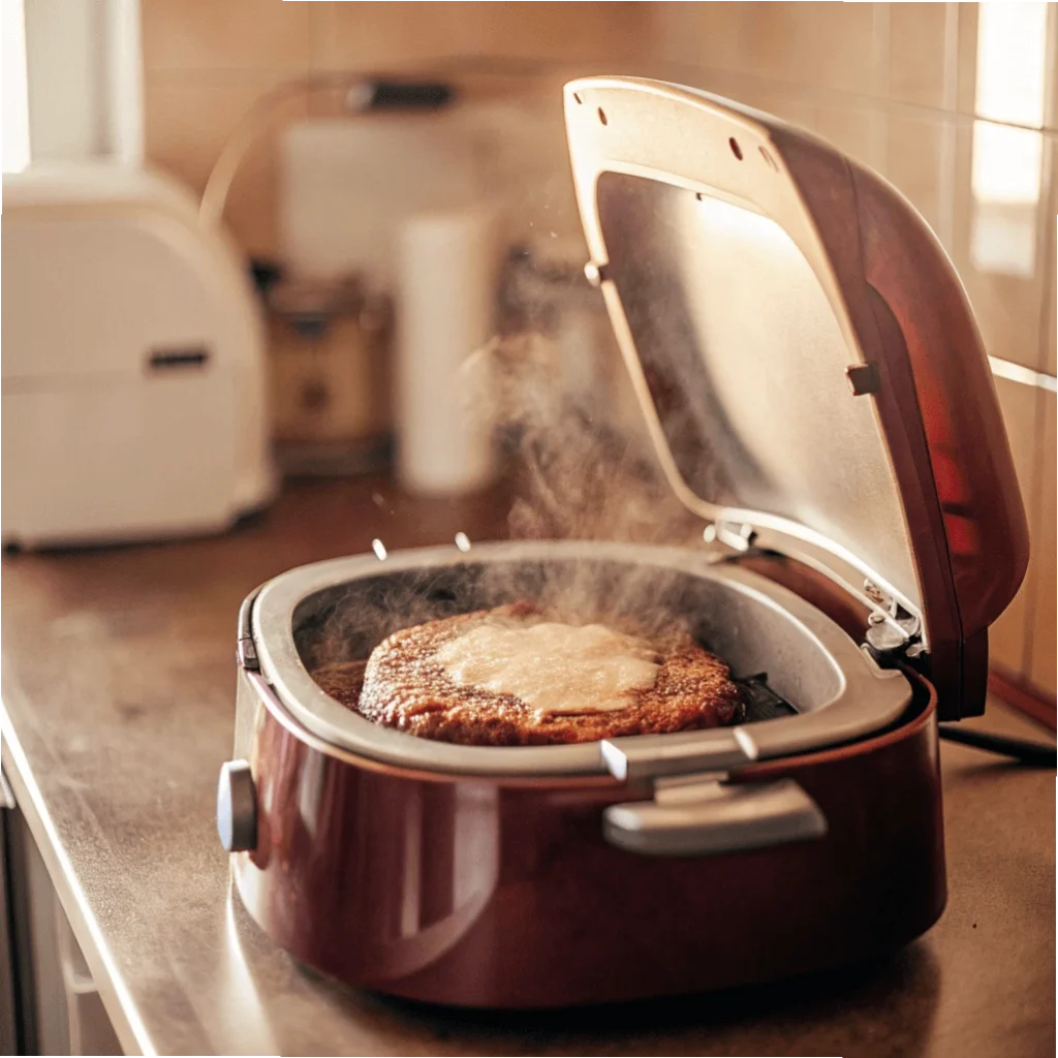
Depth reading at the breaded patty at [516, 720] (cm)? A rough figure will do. About 98 cm.
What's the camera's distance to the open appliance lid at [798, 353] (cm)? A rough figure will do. About 103 cm.
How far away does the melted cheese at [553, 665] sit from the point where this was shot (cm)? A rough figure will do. About 103 cm.
